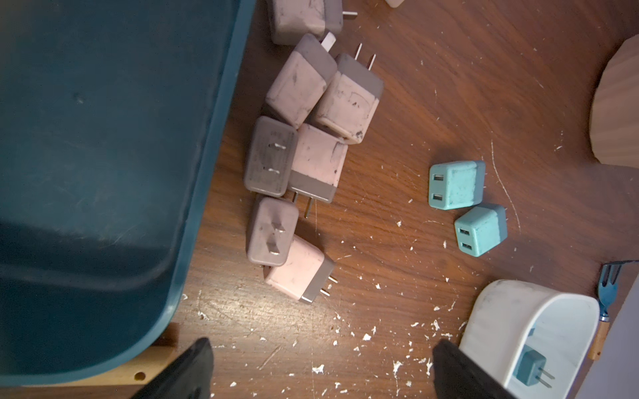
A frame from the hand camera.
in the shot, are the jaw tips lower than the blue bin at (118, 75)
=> Yes.
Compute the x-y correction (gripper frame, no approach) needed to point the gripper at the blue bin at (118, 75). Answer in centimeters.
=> Shift 12.3cm left and 9.4cm up.
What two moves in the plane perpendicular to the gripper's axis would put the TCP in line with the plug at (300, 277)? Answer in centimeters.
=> It's 1.5cm left and 3.8cm down.
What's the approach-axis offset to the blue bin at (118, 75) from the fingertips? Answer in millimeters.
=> About 95mm, forward only.
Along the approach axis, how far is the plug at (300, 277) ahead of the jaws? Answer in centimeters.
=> Looks like 7.2cm.
